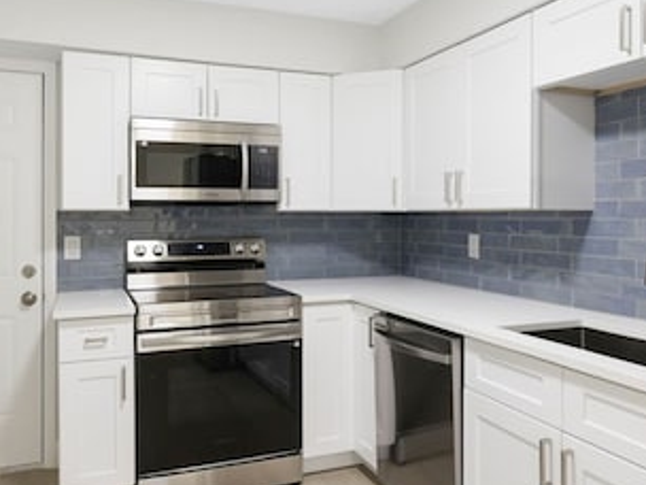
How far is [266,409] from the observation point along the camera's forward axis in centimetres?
273

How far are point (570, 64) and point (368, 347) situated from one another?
157 cm

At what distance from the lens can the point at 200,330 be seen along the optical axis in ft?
8.48

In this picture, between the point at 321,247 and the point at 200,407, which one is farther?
the point at 321,247

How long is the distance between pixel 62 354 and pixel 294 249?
1.46 m

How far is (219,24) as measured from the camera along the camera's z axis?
2879 millimetres

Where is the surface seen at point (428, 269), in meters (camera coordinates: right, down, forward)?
(0.64, 0.16, 3.47)

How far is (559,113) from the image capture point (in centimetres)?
226

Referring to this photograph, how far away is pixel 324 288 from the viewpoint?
312cm

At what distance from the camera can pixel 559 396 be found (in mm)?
1714

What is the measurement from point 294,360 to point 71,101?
1.67 meters

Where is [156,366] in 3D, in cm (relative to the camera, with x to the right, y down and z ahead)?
(-76, 55, 250)

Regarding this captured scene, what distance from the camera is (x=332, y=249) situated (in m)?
3.54

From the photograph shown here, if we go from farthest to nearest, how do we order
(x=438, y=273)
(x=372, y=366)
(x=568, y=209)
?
(x=438, y=273), (x=372, y=366), (x=568, y=209)

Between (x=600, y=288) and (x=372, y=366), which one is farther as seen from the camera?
(x=372, y=366)

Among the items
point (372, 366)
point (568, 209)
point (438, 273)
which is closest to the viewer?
point (568, 209)

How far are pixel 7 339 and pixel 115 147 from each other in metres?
1.17

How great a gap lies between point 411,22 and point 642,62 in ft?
4.68

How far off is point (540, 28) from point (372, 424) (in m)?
1.94

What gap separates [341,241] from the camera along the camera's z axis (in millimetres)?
3560

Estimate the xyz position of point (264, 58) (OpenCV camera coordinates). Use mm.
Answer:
(-328, -1013, 3001)

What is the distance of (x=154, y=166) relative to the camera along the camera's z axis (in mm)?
2734

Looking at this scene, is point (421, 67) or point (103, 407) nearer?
point (103, 407)
